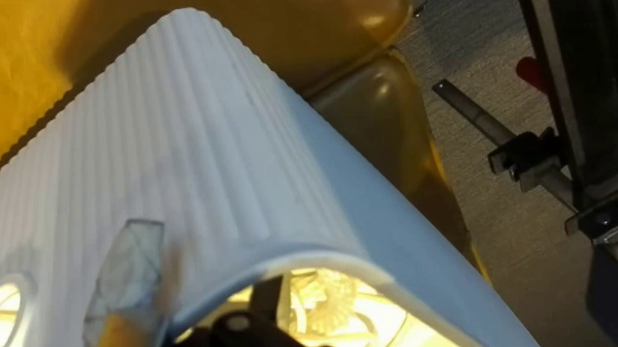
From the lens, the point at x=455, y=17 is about 113.4 centimetres away.
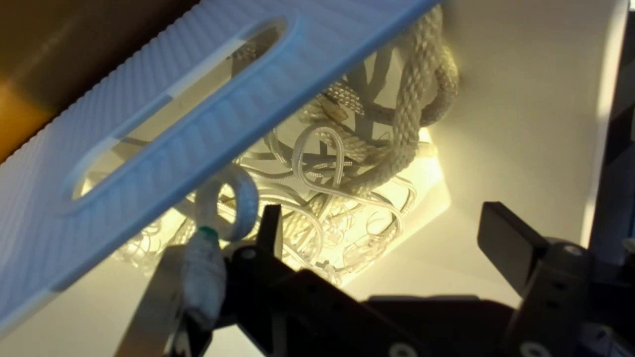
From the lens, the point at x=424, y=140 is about 34.6 centimetres away.
